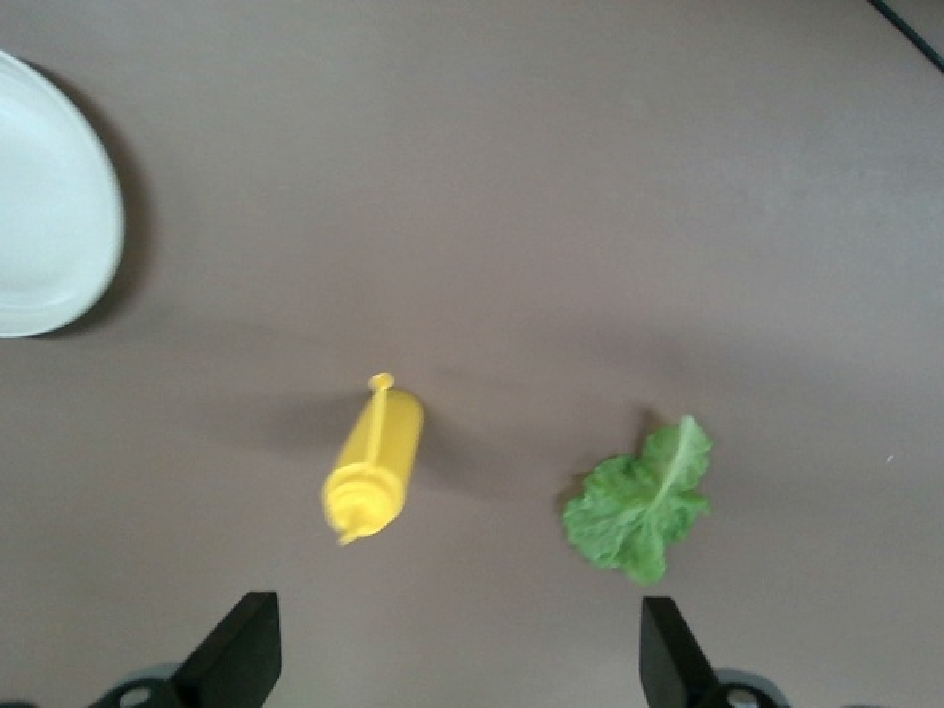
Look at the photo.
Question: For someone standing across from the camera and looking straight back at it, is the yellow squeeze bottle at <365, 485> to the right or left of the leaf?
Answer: Right.

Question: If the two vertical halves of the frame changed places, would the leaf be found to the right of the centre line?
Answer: No.

